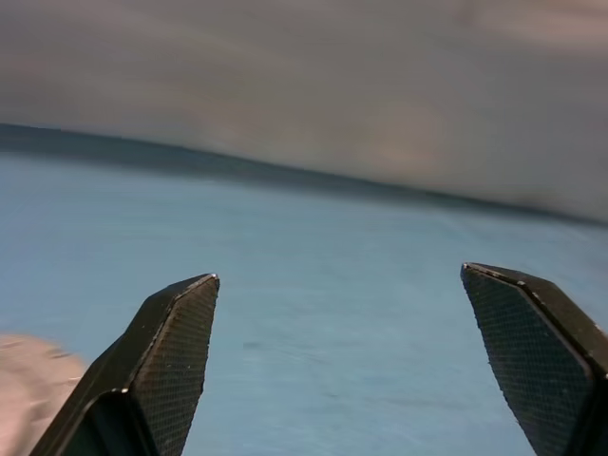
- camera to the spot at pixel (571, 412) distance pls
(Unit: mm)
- 64mm
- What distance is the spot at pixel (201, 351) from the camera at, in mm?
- 93mm
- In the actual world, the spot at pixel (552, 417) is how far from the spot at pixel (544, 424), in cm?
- 0.3cm
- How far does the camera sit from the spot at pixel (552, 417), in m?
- 0.069m
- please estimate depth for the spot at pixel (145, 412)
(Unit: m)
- 0.063m
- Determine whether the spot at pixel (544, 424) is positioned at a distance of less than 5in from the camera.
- yes
